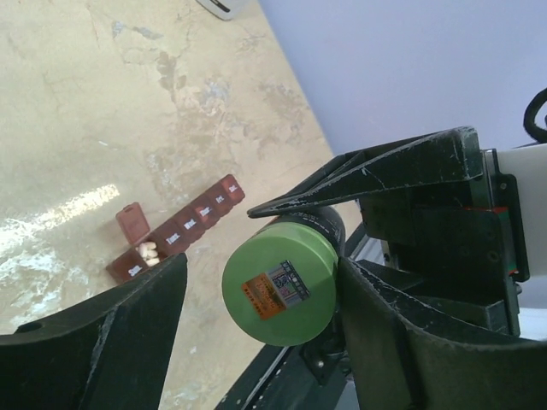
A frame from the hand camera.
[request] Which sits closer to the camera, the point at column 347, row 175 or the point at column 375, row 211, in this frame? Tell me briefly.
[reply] The point at column 347, row 175 is the nearer one.
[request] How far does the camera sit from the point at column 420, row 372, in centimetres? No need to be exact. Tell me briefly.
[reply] The camera is 6 cm from the point at column 420, row 372.
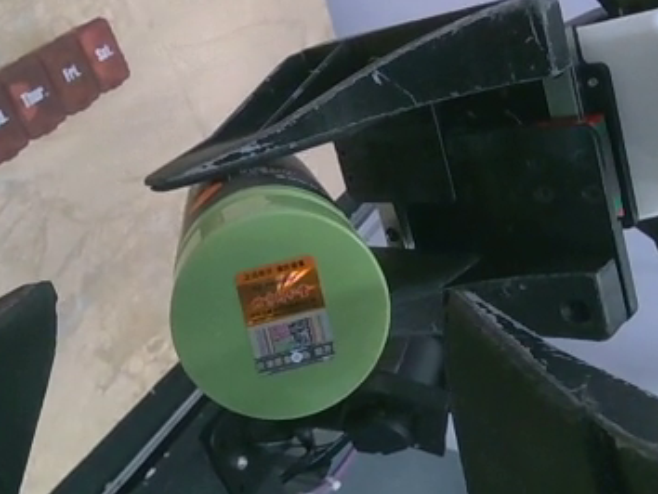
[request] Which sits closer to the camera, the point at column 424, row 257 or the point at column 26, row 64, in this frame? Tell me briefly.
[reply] The point at column 424, row 257 is the nearer one.
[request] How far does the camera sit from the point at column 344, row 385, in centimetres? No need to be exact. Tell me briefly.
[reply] The camera is 17 cm from the point at column 344, row 385.
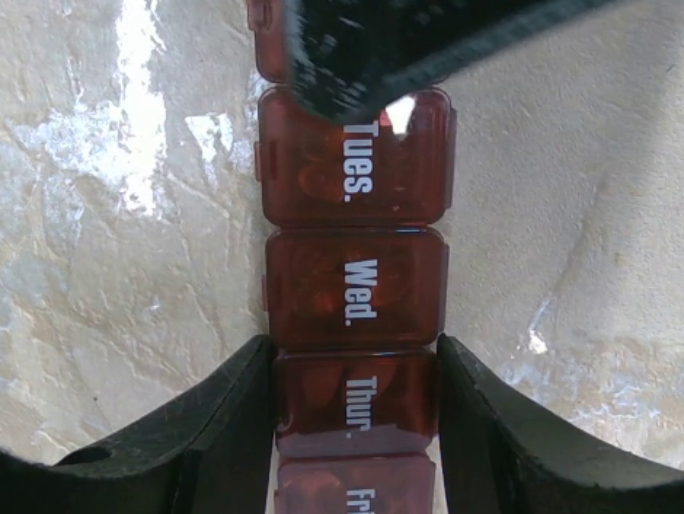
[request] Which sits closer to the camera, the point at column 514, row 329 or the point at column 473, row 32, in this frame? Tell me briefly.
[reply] The point at column 473, row 32 is the nearer one.
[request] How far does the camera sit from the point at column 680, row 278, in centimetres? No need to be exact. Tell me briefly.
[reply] The camera is 15 cm from the point at column 680, row 278.
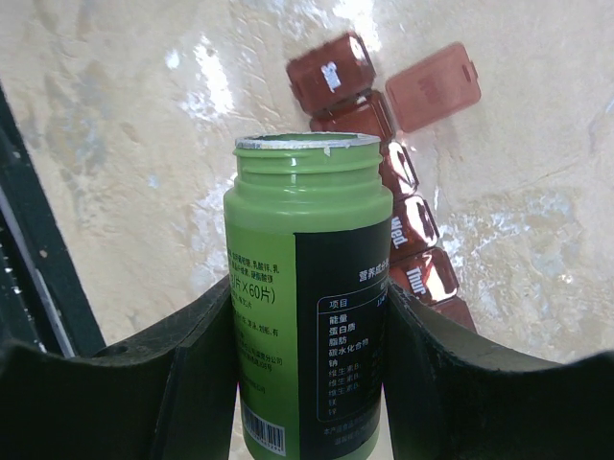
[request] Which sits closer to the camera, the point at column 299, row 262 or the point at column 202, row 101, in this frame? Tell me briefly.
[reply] The point at column 299, row 262 is the nearer one.
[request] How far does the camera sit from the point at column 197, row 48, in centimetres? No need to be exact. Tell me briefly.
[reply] The camera is 21 cm from the point at column 197, row 48.
